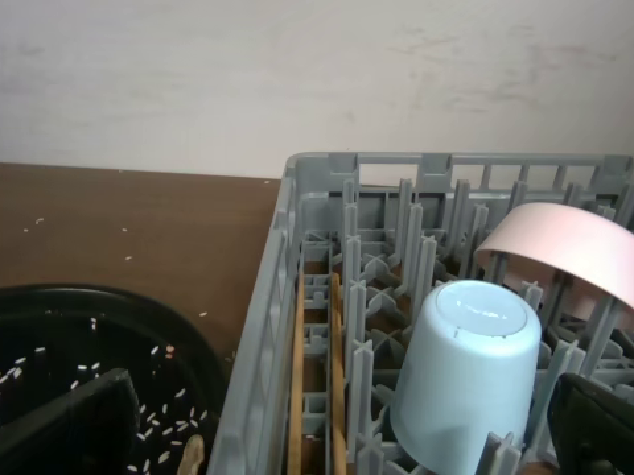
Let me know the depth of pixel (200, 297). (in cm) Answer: 41.1 centimetres
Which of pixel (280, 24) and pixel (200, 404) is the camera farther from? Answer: pixel (280, 24)
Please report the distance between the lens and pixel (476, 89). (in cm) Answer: 55.4 centimetres
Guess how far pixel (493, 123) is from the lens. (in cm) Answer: 57.0 centimetres
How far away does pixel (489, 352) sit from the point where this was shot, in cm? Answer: 19.0 centimetres
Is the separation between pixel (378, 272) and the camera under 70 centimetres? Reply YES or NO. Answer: YES
